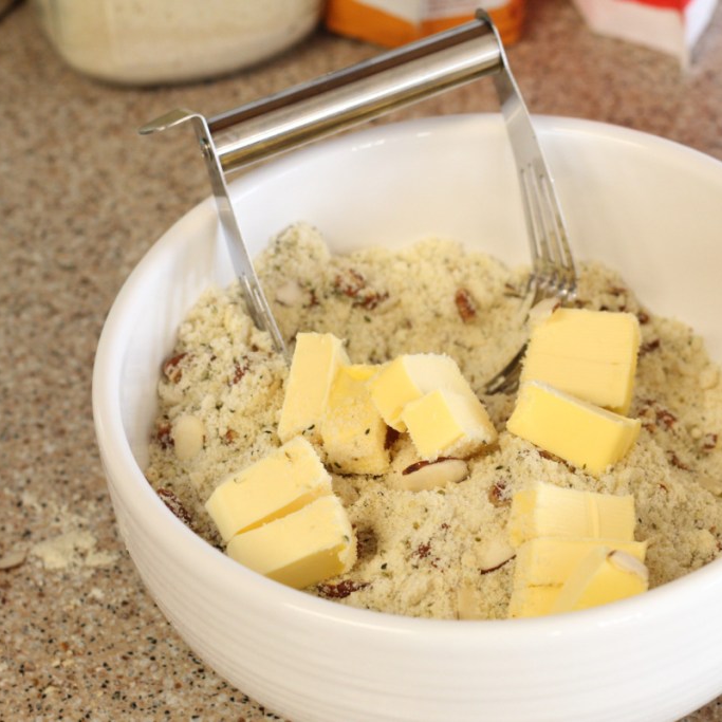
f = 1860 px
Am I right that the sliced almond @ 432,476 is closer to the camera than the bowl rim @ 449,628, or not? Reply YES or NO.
NO
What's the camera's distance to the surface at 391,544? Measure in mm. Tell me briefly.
In camera coordinates, the surface at 391,544 has a depth of 564 mm.
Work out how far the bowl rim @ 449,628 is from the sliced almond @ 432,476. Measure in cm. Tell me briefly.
The estimated distance from the sliced almond @ 432,476 to the bowl rim @ 449,628 is 10 cm.
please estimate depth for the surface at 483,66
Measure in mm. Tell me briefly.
The range from the camera to the surface at 483,66 is 649 mm.
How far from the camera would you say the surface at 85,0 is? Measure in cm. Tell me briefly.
Measured from the camera, the surface at 85,0 is 79 cm away.
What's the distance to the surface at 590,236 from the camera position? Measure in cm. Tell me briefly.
Along the camera's viewing axis, the surface at 590,236 is 68 cm out.
